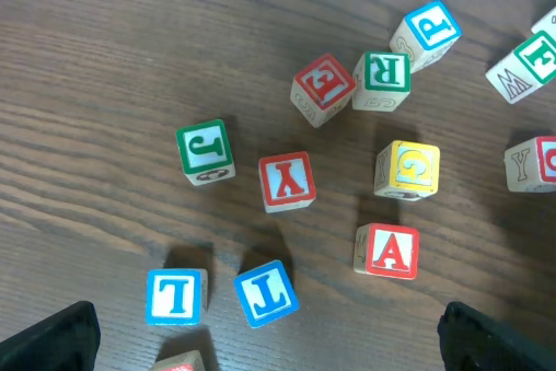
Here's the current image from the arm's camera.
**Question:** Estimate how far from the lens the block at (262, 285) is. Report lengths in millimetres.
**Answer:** 202 mm

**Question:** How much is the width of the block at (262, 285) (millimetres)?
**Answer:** 30 mm

